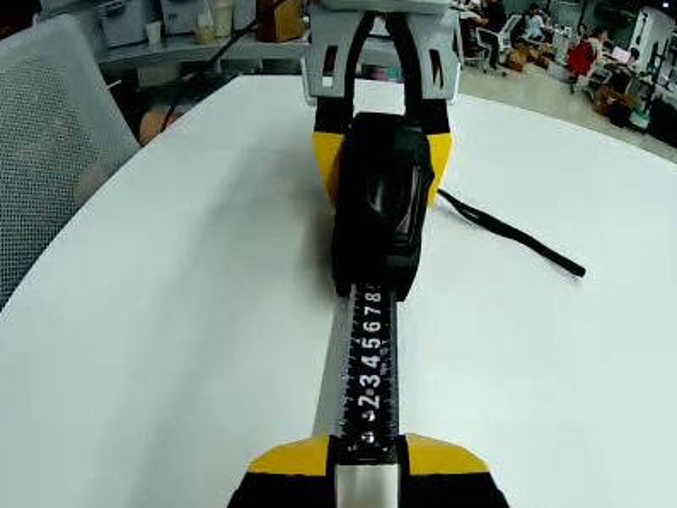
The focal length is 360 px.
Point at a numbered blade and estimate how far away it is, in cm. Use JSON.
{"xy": [369, 416], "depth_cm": 12.5}
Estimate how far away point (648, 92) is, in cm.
323.0
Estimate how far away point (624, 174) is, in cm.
40.4
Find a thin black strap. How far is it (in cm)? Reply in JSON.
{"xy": [478, 217], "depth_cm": 26.6}
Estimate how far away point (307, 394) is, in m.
0.16
